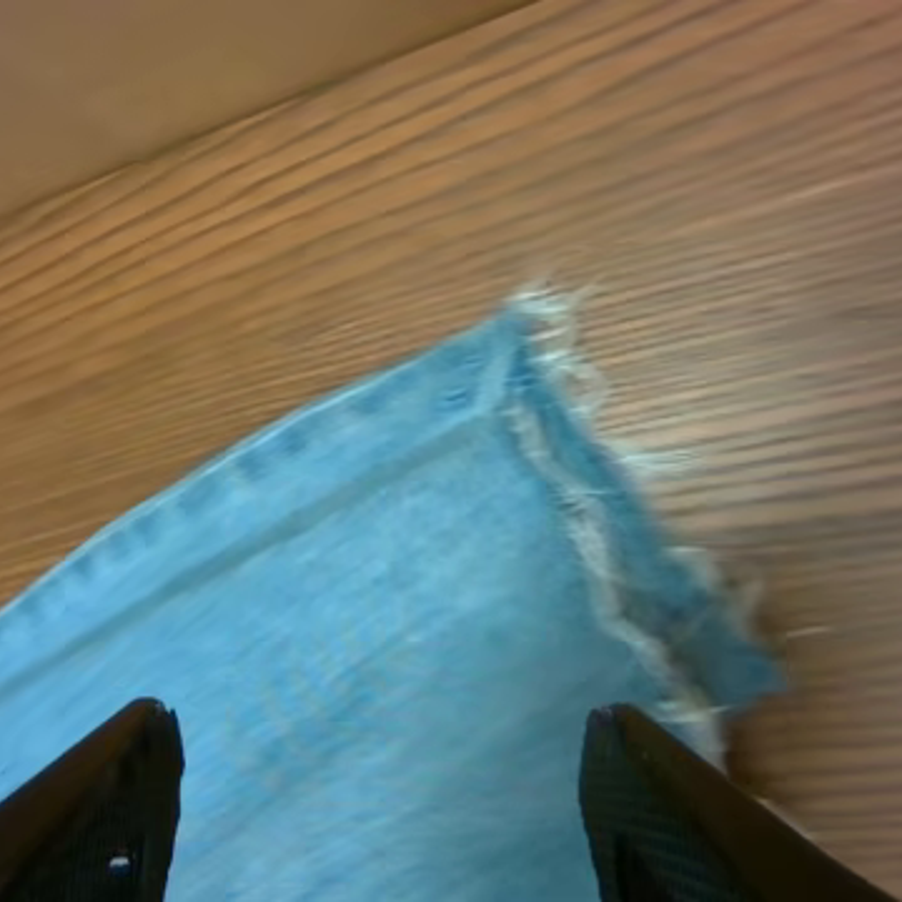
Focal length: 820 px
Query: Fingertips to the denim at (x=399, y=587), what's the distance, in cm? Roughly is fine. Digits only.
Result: 14
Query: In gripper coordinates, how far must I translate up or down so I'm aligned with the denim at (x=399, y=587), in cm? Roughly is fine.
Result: 6 down
